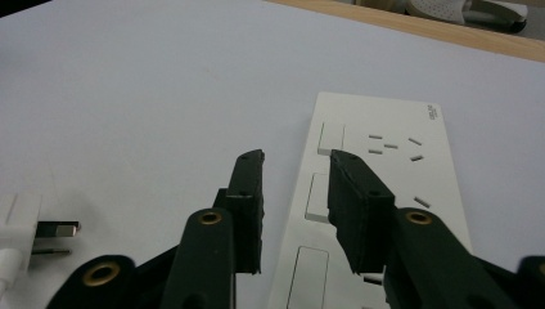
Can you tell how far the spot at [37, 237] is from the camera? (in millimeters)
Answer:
About 152 mm.
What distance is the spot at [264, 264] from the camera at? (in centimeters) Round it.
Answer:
About 15 cm.
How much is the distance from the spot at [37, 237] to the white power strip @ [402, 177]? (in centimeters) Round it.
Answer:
About 20 cm.
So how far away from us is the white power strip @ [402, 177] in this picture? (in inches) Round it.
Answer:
About 6 in.
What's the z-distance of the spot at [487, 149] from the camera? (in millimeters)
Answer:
About 192 mm.
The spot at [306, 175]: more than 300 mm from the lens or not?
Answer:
Nope.
